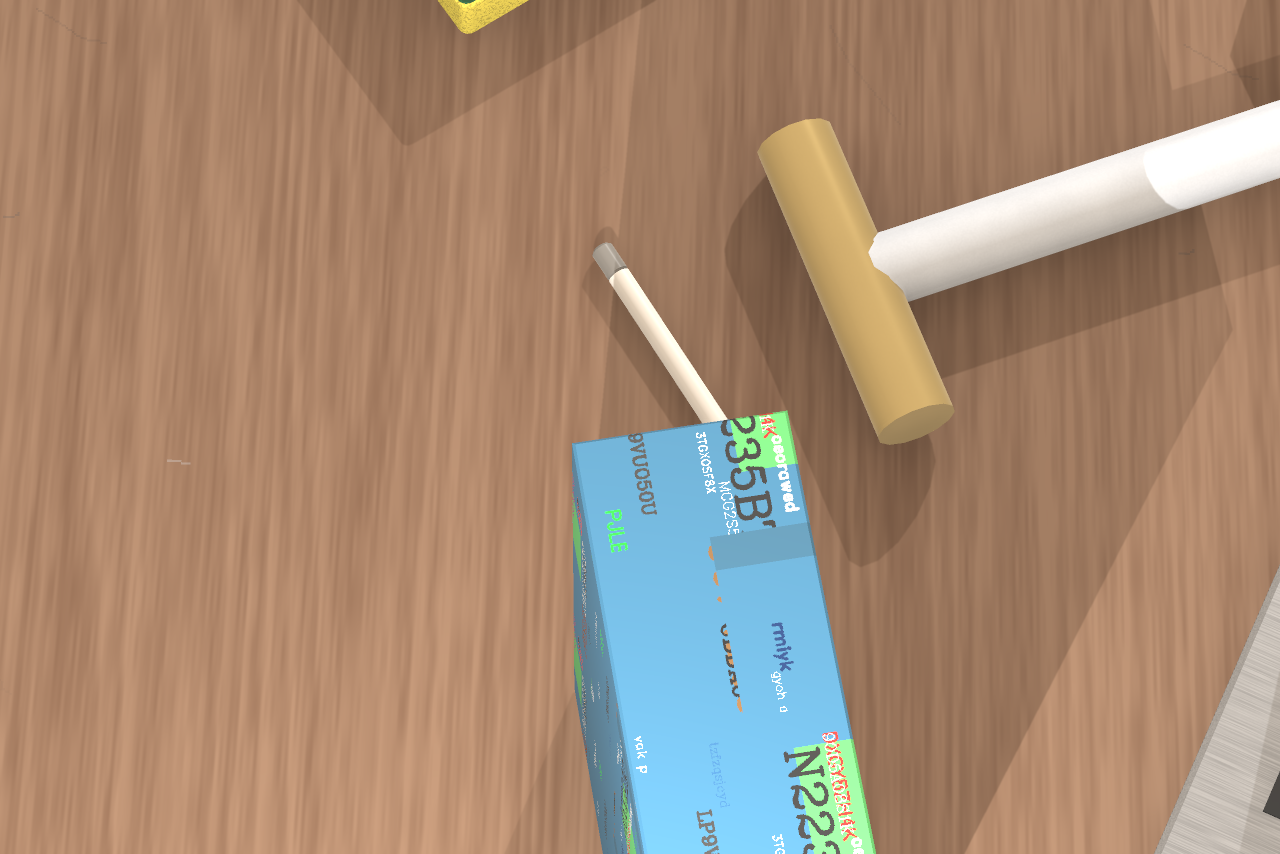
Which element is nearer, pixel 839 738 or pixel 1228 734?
pixel 839 738

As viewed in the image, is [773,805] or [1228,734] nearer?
[773,805]

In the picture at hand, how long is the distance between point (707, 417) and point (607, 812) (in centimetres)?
16.8

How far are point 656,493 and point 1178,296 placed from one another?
0.314m

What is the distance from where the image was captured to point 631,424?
123.8 centimetres

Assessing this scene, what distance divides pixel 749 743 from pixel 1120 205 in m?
0.335

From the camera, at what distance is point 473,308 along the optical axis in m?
1.253

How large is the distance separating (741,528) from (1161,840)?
0.242 m

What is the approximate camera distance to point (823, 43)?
1293mm

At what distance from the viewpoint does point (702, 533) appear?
3.287ft

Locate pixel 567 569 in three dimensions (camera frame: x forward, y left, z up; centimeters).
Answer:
(121.8, 2.3, -4.6)

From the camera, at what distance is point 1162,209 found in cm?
125.3

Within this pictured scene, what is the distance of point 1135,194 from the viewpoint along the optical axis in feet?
4.090

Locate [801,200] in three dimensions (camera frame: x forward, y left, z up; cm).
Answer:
(124.4, -5.3, 7.5)

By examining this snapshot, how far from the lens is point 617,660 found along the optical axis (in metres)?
0.988

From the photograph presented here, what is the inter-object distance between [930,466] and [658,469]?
242 millimetres

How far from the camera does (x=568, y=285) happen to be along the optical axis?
125.7cm

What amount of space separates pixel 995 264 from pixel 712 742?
31.3 cm

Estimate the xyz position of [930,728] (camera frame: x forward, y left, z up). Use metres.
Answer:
(1.199, -0.093, -0.096)

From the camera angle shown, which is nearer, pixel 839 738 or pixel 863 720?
pixel 839 738

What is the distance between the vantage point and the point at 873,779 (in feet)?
3.911
